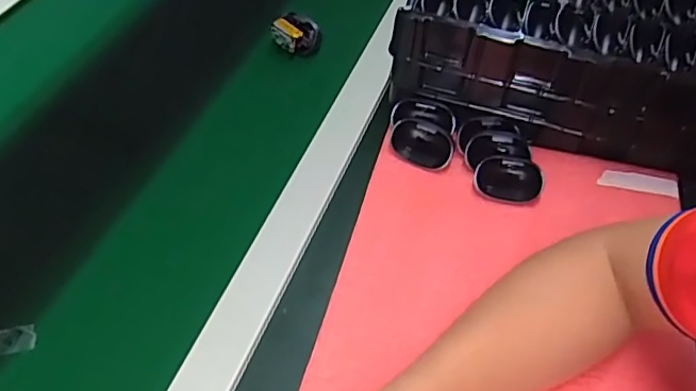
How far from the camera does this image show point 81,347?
43.62 inches

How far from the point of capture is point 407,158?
1.803 feet

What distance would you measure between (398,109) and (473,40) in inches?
3.76

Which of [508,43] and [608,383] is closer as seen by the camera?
[608,383]

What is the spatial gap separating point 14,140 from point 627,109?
95.8 centimetres

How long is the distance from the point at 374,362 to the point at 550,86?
0.942ft

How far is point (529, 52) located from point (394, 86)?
0.453 ft

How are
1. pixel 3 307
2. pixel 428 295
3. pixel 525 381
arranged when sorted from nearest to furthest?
pixel 525 381
pixel 428 295
pixel 3 307

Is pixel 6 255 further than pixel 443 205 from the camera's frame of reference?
Yes

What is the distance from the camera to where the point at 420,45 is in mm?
539

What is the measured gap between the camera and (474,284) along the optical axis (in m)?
0.471

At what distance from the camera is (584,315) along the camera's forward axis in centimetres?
37.0

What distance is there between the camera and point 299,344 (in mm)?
443

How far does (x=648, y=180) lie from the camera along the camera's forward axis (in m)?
0.535

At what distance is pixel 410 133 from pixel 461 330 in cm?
23.4

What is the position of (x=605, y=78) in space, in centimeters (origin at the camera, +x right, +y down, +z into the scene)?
(21.9, -10.0, 49.9)

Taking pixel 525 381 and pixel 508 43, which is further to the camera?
pixel 508 43

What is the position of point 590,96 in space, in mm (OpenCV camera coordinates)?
(212, -87, 512)

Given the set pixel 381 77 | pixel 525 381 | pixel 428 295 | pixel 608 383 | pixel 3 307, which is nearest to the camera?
pixel 525 381

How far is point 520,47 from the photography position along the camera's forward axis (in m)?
0.512

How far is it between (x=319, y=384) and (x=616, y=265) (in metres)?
0.214

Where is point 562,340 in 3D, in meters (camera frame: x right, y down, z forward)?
(0.136, 0.092, 0.370)

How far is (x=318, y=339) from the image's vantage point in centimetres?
43.1
